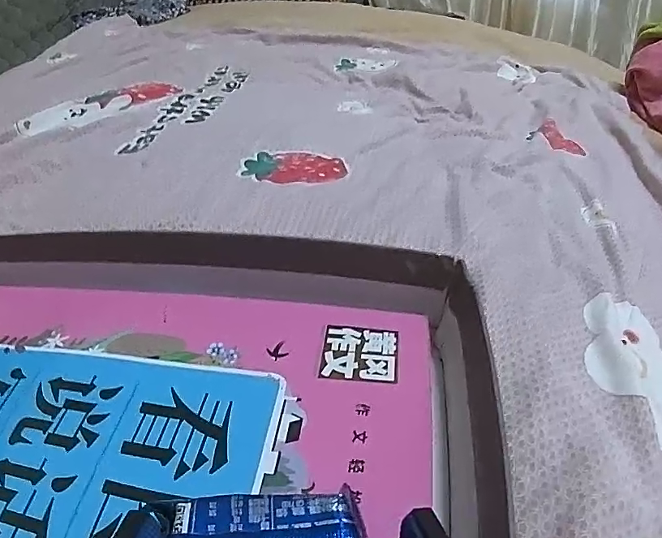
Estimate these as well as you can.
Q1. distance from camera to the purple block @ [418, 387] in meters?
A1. No purple block visible

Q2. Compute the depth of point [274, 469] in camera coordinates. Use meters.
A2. ~0.156 meters

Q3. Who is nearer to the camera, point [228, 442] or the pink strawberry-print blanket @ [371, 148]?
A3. Point [228, 442]

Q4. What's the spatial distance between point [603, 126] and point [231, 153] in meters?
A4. ~0.438 meters

